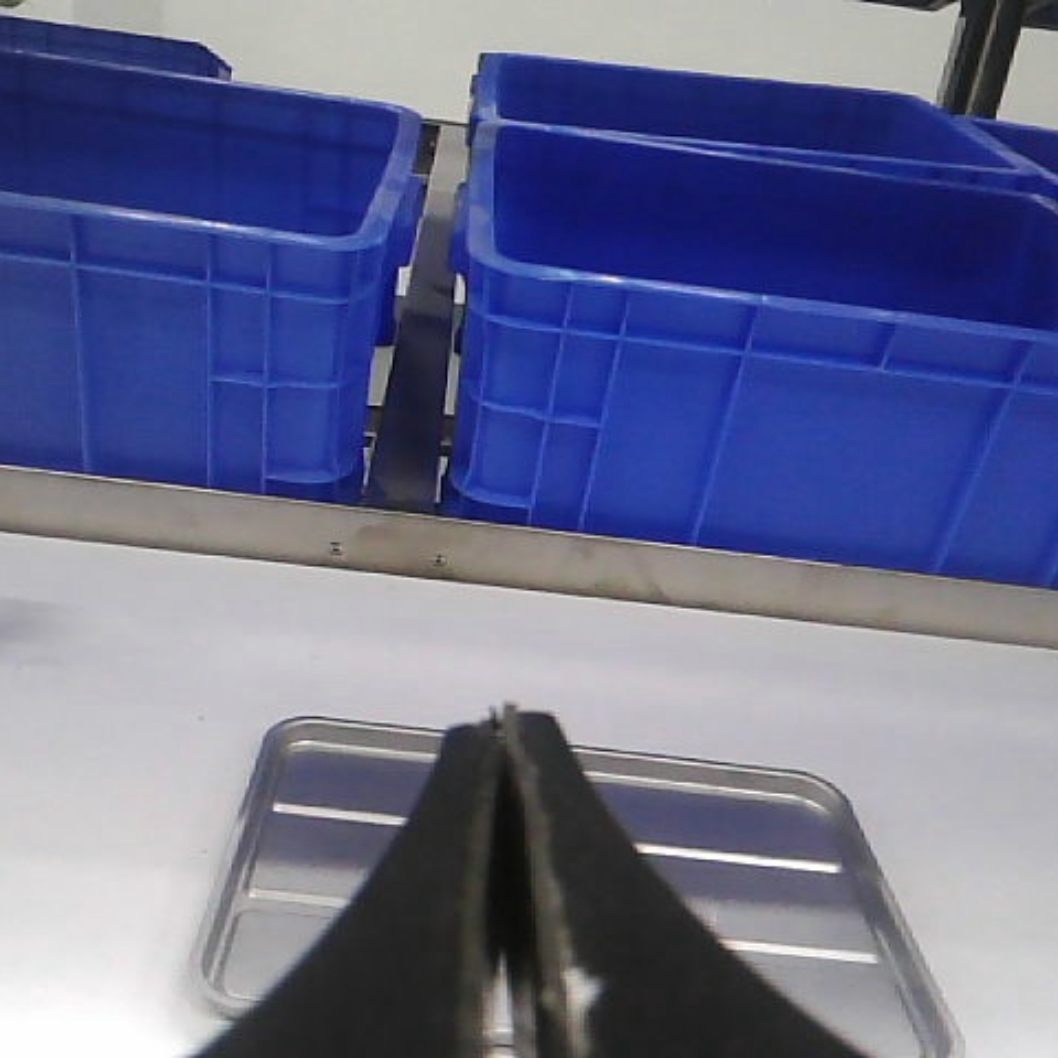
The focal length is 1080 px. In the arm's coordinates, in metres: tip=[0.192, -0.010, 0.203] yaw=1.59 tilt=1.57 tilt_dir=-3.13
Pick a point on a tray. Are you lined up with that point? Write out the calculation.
Tray: at (706, 884)
Spot straight below the gripper: below the image
Error right in the image ≈ 0.096 m
Error up in the image ≈ 0.227 m
Image right, in the arm's axes = (cos(yaw), sin(yaw)) = (cos(1.59), sin(1.59)) = (-0.019, 1.000)
Image up, in the arm's axes = (-sin(yaw), cos(yaw)) = (-1.000, -0.019)
Move = error right × image right + error up × image up = 0.096 × (-0.019, 1.000) + 0.227 × (-1.000, -0.019) = (-0.229, 0.092) m
New position = tip + move = (0.192, -0.010) + (-0.229, 0.092) = (-0.037, 0.082) m
Length of the move = √((-0.229)² + 0.092²) = 0.247 m
Lined up (within 0.02 m)? 0.247 ≥ 0.02, so no
